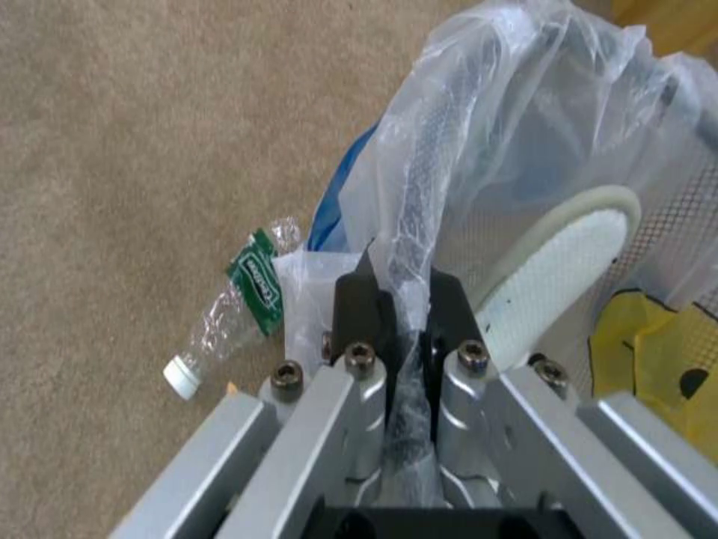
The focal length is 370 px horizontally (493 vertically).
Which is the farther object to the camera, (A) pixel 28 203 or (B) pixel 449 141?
(A) pixel 28 203

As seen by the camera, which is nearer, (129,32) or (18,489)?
(18,489)

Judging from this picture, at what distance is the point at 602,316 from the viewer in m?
0.221

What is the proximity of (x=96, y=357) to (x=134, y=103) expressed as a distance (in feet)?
0.635

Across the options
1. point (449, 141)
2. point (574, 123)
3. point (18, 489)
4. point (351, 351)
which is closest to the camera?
point (351, 351)

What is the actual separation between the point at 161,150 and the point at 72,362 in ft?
0.557

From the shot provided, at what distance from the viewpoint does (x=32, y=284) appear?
306mm

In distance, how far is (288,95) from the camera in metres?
0.446

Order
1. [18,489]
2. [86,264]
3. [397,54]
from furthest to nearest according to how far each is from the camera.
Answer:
[397,54], [86,264], [18,489]

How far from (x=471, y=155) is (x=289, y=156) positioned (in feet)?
1.023

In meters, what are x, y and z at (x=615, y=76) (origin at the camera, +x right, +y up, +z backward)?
(0.109, 0.064, -0.156)

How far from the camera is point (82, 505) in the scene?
29.1 cm

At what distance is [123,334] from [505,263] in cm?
32.3

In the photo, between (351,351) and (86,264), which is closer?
(351,351)

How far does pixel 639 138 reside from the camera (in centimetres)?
16.8

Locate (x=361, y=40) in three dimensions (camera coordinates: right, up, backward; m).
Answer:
(0.000, 0.247, -0.512)

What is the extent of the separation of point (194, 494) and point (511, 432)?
0.066 m

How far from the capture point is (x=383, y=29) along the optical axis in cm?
53.4

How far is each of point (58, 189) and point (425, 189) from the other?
36.5cm

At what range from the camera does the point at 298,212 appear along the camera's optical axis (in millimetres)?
419

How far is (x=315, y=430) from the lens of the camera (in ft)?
0.242

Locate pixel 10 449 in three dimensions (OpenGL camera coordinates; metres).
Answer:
(-0.273, -0.102, -0.280)

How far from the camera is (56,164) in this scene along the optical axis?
330 millimetres
